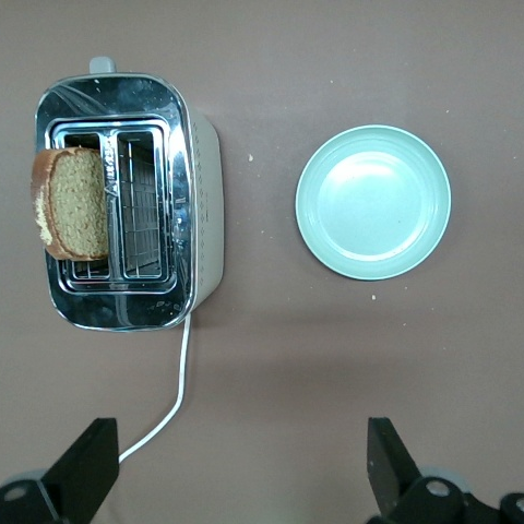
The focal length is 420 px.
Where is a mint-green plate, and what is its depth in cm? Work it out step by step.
Pixel: (372, 191)
Edge pixels: (296, 203), (450, 203)
Apparent size = 450 − 296 = 154 px
Physical size ≈ 19.8 cm
Depth = focal length × physical size ÷ apparent size = 420 × 19.8 ÷ 154 = 54.0 cm
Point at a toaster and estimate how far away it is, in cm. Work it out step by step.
Pixel: (156, 144)
Edge pixels: (121, 73), (142, 329)
Apparent size = √((142 − 121)² + (329 − 73)²) = 257 px
Physical size ≈ 24.3 cm
Depth = focal length × physical size ÷ apparent size = 420 × 24.3 ÷ 257 = 39.7 cm
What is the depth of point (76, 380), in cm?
62.6
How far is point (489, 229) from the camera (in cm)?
56.5
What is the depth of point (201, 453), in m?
0.63
